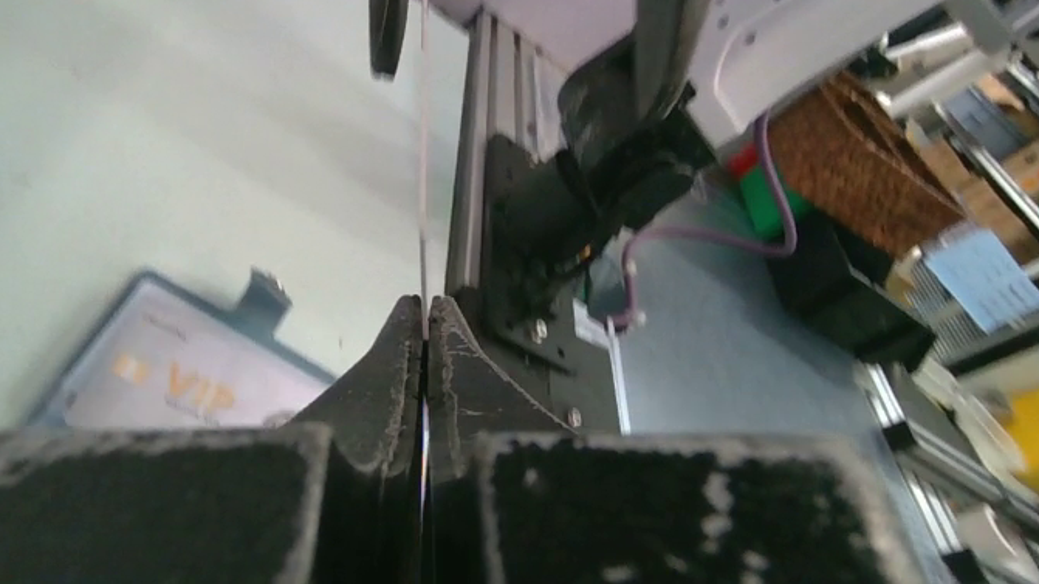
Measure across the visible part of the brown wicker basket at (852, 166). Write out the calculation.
True span: about 19.4 cm
Edge pixels: (799, 100), (913, 246)
Apparent span = sqrt((913 - 799)^2 + (246 - 100)^2) = 185 px
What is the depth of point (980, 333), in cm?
338.8
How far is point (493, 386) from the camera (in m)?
0.092
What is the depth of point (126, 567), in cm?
2.9
